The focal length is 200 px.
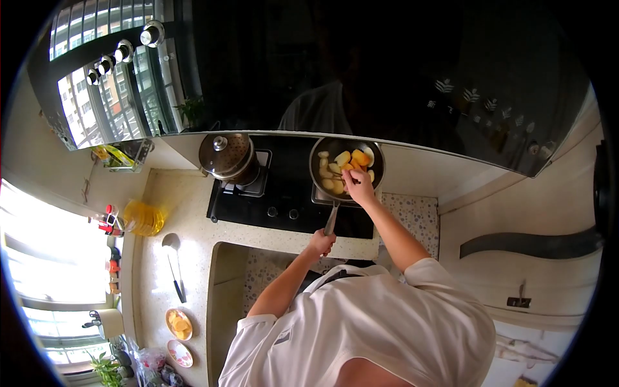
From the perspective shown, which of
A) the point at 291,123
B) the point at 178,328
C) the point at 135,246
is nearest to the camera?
the point at 291,123

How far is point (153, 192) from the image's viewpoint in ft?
3.115

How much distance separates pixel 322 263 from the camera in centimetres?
152.0

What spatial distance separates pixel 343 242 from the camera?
2.636 feet

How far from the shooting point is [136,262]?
79.2 cm

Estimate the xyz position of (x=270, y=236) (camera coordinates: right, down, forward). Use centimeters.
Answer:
(-14.4, 20.1, 82.5)

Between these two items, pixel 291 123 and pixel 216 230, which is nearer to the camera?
pixel 291 123

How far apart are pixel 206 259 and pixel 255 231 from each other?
28.9 centimetres

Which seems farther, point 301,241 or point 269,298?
point 301,241

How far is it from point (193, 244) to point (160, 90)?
1140 mm

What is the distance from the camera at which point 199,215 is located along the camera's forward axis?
88.2 centimetres

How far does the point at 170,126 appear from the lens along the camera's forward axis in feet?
3.887

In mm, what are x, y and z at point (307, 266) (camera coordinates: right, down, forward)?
(11, 233, 571)

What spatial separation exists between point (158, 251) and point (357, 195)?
3.376 feet

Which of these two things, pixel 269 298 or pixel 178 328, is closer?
pixel 269 298

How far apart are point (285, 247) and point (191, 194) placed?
57.4 cm

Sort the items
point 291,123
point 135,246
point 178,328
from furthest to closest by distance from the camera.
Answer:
point 135,246, point 178,328, point 291,123

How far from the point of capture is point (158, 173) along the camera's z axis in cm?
97.5

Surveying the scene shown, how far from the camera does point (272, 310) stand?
1.356 feet

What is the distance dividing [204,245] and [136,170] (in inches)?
18.50

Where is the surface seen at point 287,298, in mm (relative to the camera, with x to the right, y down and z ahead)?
(-43, 290, 474)

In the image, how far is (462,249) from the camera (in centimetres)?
115.2

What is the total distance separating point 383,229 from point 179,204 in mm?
979
